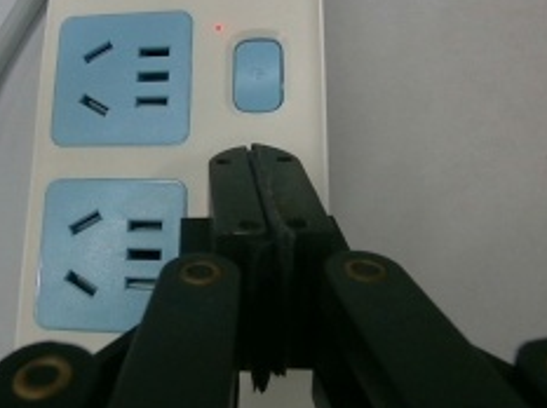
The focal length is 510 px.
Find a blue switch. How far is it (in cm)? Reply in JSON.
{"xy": [259, 94], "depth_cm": 12.1}
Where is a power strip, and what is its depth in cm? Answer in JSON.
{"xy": [181, 71], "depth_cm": 12.4}
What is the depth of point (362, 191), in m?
0.14
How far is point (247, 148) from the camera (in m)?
0.12
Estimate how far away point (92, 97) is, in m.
0.13
